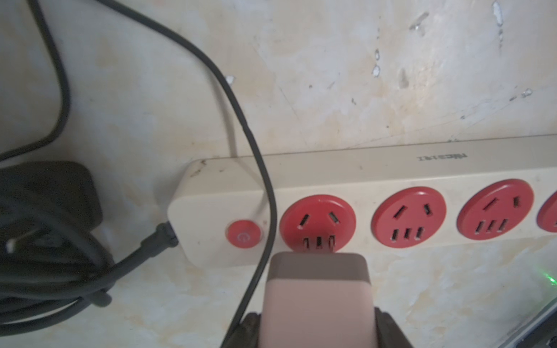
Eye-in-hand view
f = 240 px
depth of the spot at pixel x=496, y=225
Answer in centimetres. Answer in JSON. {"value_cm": 11.1}
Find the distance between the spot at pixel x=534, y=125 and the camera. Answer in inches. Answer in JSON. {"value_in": 4.5}
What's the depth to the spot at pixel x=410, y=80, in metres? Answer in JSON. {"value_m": 0.105}
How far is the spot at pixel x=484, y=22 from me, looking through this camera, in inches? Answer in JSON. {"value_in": 3.6}
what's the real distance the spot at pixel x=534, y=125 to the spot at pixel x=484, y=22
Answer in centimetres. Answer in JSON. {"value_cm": 6.6}
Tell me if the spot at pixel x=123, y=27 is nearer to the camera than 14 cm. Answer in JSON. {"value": true}
